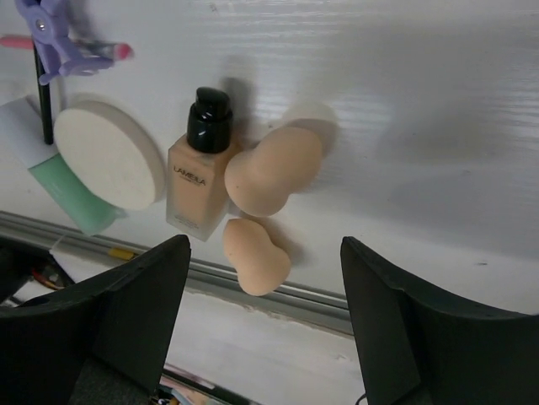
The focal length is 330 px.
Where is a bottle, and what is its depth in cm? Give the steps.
Location: (197, 197)
Opposite edges: (168, 157), (225, 168)
Apparent size = √((225 - 168)² + (168 - 157)²) = 58 px
Physical size ≈ 3.2 cm
Distance = focal length × physical size / apparent size = 330 × 3.2 / 58 = 18.2 cm
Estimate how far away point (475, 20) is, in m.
0.118
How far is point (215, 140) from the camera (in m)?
0.172
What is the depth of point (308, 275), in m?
0.251
